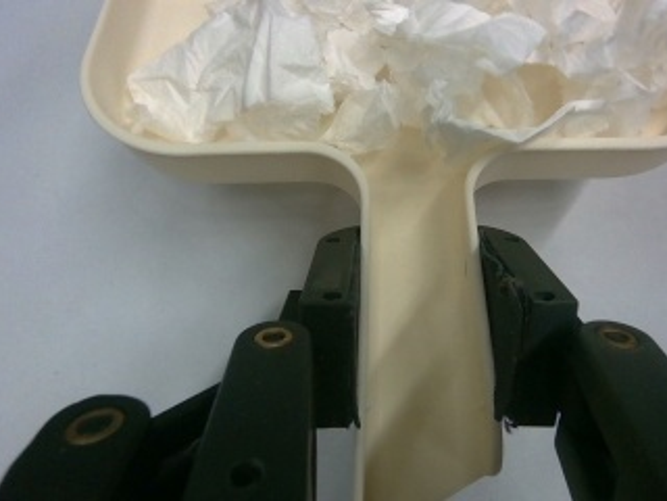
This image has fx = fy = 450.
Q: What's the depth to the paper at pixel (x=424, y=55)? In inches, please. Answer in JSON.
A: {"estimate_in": 3.9}
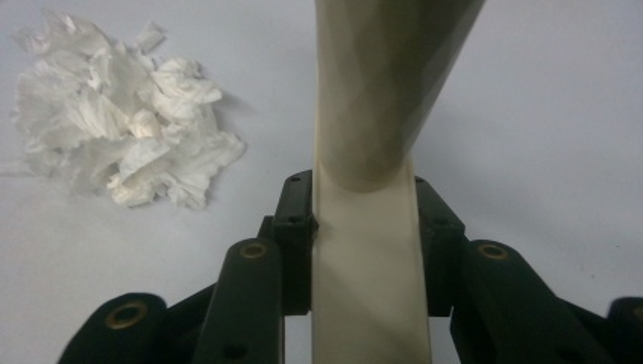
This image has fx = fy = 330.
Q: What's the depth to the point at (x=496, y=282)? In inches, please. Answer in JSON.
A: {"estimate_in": 2.4}
